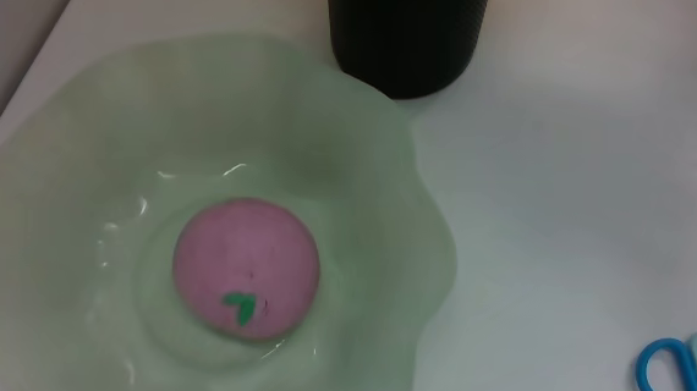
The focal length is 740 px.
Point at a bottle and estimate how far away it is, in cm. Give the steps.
Location: (405, 28)
Opposite edges: (331, 36), (477, 36)
Size in pixels = 477 − 331 = 146 px
True size ≈ 7.4 cm
Depth = focal length × true size ÷ size in pixels = 740 × 7.4 ÷ 146 = 37.5 cm
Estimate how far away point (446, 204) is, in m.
0.385
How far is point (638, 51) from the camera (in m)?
0.401
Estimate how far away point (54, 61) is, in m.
0.426
